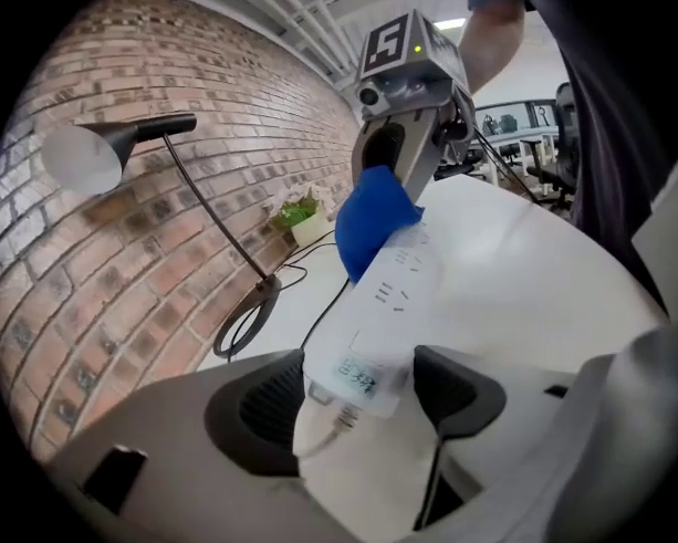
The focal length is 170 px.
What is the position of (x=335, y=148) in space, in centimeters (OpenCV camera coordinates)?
(-4.6, -98.5, 115.6)

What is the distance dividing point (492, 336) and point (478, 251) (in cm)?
10.6

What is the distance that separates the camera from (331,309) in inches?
8.18

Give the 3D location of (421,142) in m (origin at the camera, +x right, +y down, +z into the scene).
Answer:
(0.057, -0.093, 0.091)

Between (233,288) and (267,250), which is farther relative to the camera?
(267,250)

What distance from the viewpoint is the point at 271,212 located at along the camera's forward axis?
475 millimetres

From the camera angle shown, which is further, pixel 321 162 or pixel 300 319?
pixel 321 162

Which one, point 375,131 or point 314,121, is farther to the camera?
point 314,121

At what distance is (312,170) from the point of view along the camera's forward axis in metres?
0.791

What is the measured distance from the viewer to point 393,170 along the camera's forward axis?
113mm

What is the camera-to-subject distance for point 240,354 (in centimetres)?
22.5

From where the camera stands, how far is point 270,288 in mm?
333

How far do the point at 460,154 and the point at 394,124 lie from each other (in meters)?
0.086

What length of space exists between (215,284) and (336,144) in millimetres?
1417

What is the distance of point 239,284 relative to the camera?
1.276 feet

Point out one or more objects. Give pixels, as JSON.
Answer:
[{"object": "white strip", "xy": [393, 301]}]

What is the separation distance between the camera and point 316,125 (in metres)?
0.958

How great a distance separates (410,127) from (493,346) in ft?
0.569
